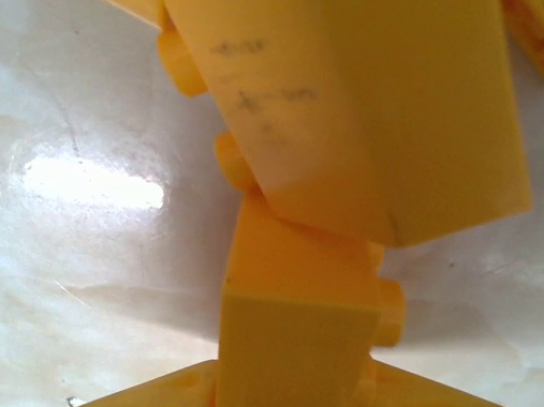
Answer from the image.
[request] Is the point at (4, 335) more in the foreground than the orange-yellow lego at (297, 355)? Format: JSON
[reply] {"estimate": false}
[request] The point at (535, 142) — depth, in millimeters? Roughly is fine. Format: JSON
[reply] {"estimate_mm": 69}
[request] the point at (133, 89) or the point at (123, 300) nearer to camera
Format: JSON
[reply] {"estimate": "point at (133, 89)"}
